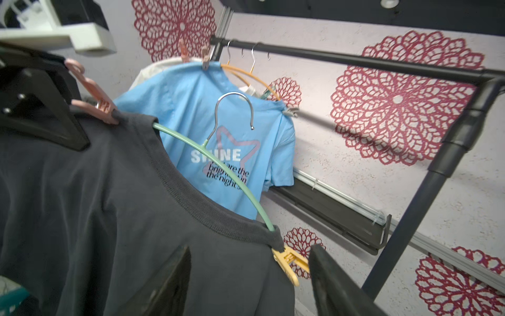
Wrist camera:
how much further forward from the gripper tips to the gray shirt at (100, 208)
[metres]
Roughly 0.080 m
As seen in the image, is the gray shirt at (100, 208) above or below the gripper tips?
Above
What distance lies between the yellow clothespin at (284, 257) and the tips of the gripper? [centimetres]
Roughly 14.4 cm
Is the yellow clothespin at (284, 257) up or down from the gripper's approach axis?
Down
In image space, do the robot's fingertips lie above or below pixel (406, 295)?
Above
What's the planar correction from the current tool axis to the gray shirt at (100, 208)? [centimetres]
Left 16.0 cm / down 4.4 cm
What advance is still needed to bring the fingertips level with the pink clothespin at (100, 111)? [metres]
Roughly 0.117 m
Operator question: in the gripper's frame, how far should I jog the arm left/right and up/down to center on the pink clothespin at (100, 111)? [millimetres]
Left 156 mm / up 44 mm
